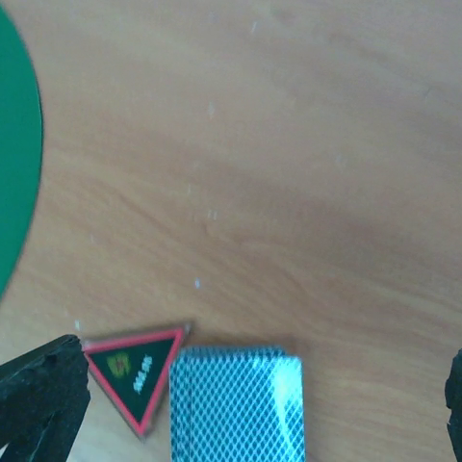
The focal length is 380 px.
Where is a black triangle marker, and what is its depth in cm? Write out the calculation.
Location: (129, 365)
Edges: (134, 334), (149, 428)
Apparent span = √((149 − 134)² + (428 − 334)²) = 95 px
Real span ≈ 5.2 cm
Depth = focal length × real span ÷ apparent span = 380 × 5.2 ÷ 95 = 20.8 cm
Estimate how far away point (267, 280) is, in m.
0.248
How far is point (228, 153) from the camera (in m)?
0.270
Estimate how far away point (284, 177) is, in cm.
27.0
